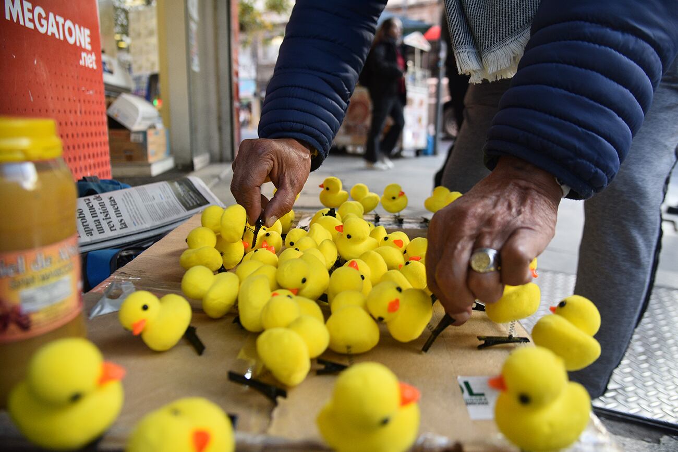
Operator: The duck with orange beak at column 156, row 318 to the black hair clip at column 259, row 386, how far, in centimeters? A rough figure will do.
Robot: Approx. 8 cm.
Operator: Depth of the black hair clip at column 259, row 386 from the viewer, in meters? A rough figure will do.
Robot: Approx. 0.34 m.
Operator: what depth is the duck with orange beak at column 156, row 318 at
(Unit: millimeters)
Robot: Approx. 370 mm.
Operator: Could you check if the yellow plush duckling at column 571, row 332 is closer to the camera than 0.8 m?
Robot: Yes.
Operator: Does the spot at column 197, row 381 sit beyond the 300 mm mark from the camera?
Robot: Yes.
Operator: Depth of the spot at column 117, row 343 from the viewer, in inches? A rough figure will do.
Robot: Approx. 15 in.
